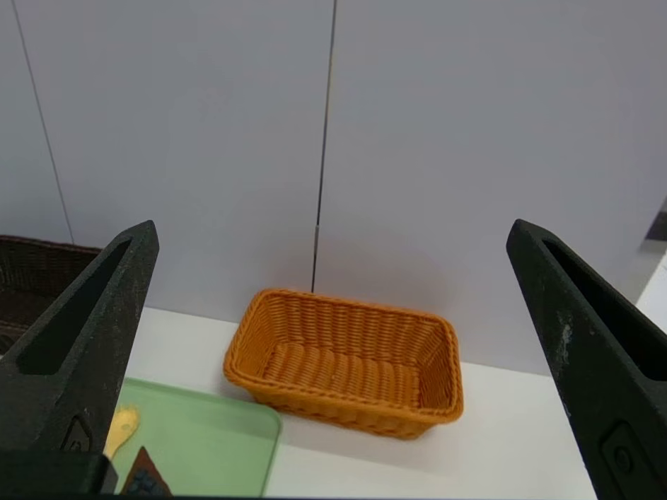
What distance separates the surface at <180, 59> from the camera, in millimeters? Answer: 540mm.
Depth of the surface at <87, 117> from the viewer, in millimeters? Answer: 596mm.
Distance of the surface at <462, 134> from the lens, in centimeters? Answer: 54.9cm.
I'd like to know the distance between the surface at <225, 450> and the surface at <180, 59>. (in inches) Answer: 18.8in.
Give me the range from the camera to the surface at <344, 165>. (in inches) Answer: 23.1in.
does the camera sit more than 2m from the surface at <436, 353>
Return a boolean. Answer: False
